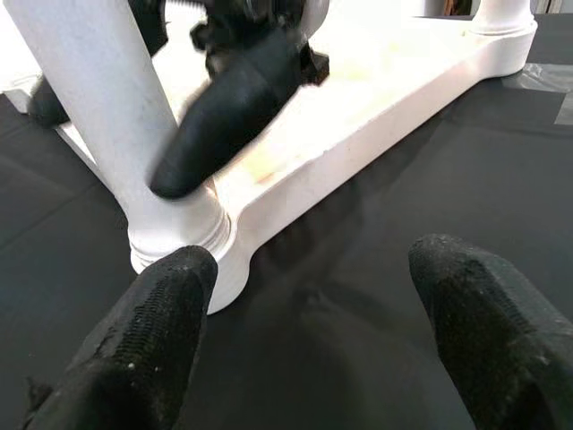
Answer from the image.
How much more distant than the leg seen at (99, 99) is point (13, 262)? around 13.5 cm
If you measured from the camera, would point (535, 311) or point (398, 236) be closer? point (535, 311)
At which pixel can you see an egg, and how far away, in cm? not in frame
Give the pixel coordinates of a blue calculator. not found
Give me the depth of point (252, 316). around 19.6 cm
